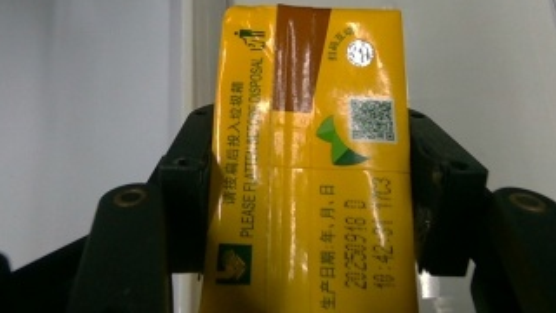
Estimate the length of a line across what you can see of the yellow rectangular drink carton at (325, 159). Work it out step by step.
Real size ≈ 4.0 cm
Opposite edges: (216, 159), (409, 159)
Apparent size = 409 - 216 = 193 px
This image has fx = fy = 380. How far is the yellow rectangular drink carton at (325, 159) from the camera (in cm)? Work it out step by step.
Depth = focal length × real size / apparent size = 380 × 4.0 / 193 = 7.9 cm
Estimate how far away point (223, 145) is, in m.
0.079
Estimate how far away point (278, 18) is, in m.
0.087
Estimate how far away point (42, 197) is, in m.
0.183
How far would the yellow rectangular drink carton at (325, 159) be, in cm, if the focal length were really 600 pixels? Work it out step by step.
Depth = focal length × real size / apparent size = 600 × 4.0 / 193 = 12.4 cm
